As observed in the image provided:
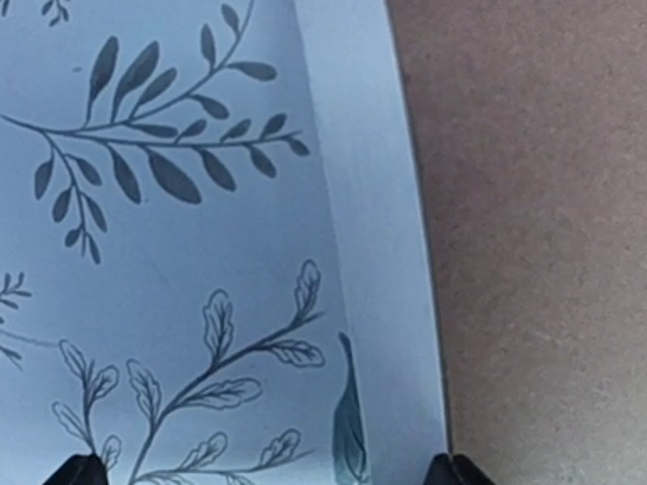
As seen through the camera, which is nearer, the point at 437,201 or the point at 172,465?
the point at 437,201

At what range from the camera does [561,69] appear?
0.310ft

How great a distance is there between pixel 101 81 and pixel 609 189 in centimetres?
10.3

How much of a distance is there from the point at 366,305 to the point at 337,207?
0.058ft

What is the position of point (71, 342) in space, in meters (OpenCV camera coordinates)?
(-0.056, 0.023, 0.119)

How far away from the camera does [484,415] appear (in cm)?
10.5

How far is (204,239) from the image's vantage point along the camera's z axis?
0.114 m

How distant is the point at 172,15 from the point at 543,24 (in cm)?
7.2

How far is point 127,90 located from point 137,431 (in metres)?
0.076

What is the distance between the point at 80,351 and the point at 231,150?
0.187 ft

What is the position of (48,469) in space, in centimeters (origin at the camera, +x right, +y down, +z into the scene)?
(-6.7, 5.8, 12.5)

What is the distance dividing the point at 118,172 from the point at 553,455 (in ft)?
0.349

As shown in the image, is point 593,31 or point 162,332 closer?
point 593,31

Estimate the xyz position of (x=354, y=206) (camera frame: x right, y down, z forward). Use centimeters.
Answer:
(0.5, -0.6, 9.8)

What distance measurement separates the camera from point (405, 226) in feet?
0.320

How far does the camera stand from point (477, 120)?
98mm

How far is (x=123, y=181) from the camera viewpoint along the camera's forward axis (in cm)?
11.3

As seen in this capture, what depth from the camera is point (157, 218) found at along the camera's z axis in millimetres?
114

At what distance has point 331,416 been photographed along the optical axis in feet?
0.384

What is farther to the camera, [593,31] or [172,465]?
[172,465]

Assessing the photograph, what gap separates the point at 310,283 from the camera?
0.372 feet
